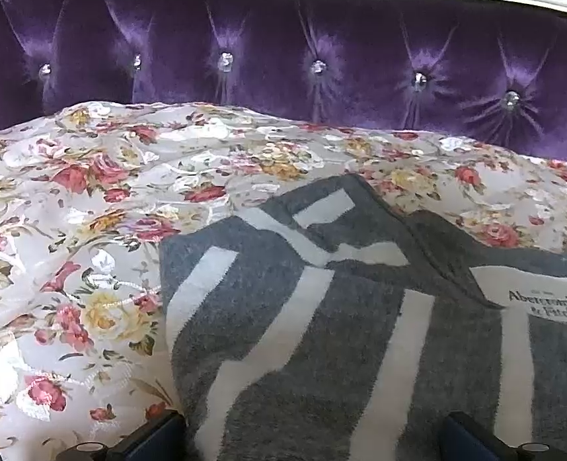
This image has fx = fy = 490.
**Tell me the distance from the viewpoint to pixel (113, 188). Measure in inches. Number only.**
11.0

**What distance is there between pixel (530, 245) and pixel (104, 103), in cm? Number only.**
36.8

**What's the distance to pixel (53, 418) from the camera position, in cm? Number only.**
13.3

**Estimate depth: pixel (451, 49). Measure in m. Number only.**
0.426

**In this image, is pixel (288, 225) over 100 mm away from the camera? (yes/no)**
Yes.

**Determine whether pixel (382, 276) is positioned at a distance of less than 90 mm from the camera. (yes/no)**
No.

